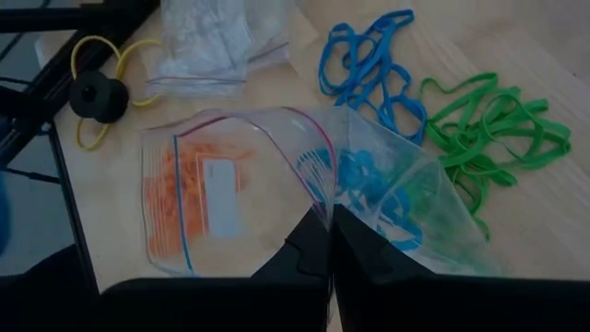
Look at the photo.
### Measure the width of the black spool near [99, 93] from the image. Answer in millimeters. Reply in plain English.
Measured across, the black spool near [99, 93] comes to 76 mm.

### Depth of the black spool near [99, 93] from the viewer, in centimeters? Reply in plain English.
The distance from the camera to the black spool near [99, 93] is 40.5 cm.

